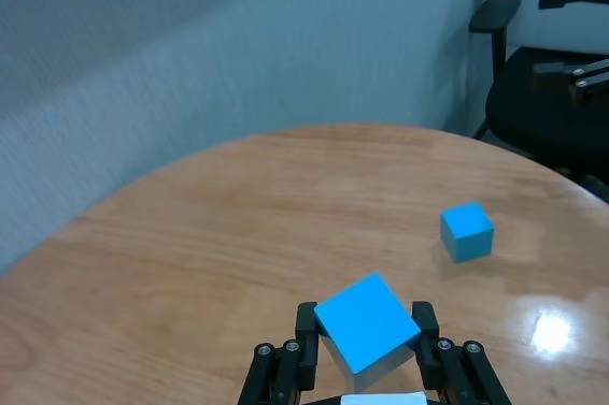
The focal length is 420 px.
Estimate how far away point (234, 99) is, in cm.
57.8
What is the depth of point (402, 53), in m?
0.936
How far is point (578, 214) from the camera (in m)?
0.342
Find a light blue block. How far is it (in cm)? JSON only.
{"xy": [371, 332], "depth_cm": 15.6}
